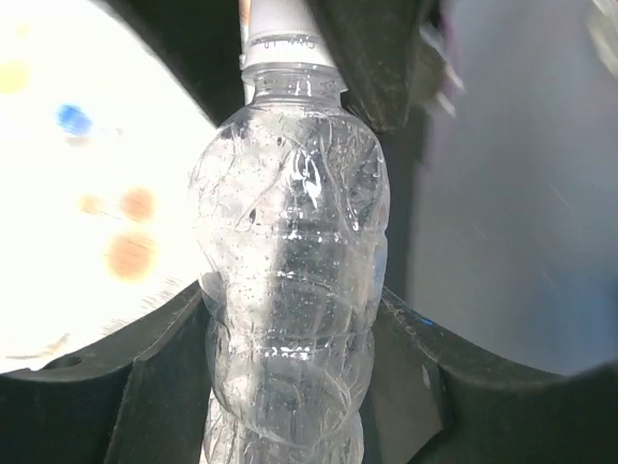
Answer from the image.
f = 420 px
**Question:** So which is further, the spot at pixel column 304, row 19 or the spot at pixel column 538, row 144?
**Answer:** the spot at pixel column 538, row 144

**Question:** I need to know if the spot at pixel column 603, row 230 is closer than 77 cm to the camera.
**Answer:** yep

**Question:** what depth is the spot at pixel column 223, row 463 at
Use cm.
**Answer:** roughly 11.4 cm

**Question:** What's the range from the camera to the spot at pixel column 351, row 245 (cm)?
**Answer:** roughly 9.8 cm

